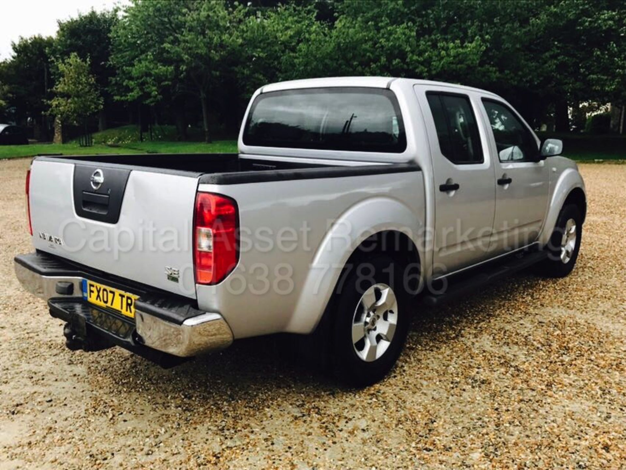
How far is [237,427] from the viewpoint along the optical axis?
2922 mm

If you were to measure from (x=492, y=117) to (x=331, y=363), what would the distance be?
8.37ft

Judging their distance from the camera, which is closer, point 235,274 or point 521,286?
point 235,274

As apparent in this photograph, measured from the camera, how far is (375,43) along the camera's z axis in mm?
22891

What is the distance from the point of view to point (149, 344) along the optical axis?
2658 mm

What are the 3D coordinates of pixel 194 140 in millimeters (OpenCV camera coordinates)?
(-7622, -6087, 35125)

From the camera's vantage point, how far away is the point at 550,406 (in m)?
3.15

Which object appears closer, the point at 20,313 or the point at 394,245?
the point at 394,245

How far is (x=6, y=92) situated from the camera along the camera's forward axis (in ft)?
130

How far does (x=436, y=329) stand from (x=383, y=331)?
1.11 meters

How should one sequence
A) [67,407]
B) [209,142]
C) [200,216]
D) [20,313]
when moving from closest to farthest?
[200,216]
[67,407]
[20,313]
[209,142]

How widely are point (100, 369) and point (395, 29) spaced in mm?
21563

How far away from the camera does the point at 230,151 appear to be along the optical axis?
22.9 m

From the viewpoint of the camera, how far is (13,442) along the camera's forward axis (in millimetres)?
2789

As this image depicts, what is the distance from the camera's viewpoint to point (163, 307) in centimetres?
262

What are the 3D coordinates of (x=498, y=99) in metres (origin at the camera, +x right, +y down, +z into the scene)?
(1.58, -1.16, 4.64)

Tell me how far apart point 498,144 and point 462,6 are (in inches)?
850

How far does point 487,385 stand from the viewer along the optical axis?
11.2 ft

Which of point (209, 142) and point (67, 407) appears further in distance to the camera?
point (209, 142)

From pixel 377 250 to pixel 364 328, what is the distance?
1.59 ft

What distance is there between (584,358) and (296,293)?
2.27 meters

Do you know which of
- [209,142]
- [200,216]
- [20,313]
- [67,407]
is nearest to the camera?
[200,216]

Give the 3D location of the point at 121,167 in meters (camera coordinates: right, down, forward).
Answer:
(-1.01, -0.36, 2.87)
